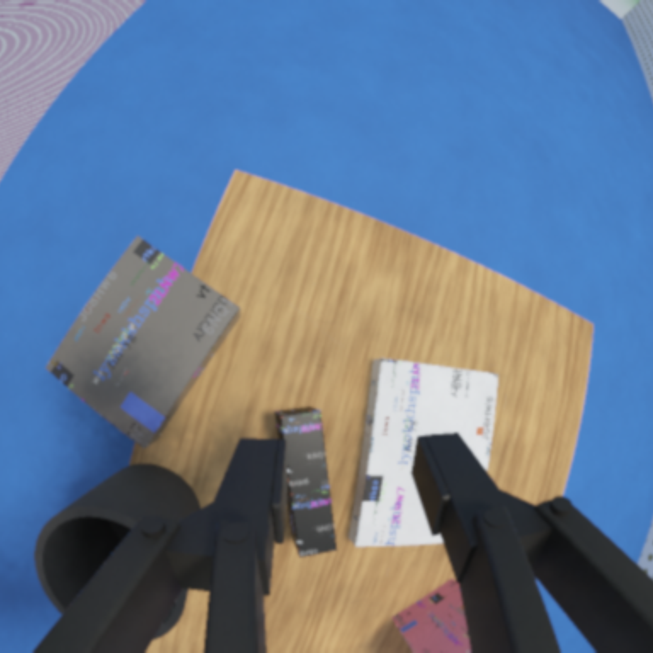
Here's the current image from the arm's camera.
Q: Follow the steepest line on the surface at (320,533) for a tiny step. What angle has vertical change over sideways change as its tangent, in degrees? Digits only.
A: 0
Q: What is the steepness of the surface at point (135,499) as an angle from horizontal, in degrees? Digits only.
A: 90
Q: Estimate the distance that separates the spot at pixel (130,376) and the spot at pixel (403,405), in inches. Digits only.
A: 8
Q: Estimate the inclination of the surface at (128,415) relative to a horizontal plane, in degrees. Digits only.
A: 0
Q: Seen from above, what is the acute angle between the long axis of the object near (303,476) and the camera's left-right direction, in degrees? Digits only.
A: 83
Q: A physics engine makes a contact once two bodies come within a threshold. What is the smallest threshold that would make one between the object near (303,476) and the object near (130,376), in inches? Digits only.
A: 2
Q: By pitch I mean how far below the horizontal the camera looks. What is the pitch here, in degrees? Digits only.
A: 75
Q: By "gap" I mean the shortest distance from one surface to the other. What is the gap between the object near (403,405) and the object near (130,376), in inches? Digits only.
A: 4
